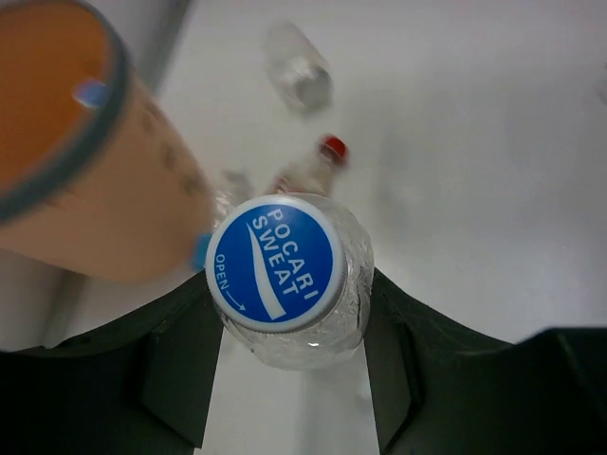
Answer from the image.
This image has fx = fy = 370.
<question>does point [268, 215] sit further than 21 centimetres away from the lens
(yes/no)</question>
<answer>no</answer>
<question>How far is point [349, 380] away from point [281, 48]? No need to be exact. Spell it out.</question>
<answer>forty-four centimetres</answer>
<question>Compute the depth of point [281, 48] in camera coordinates. No need to be exact. Spell it out.</question>
<answer>fifty-two centimetres</answer>
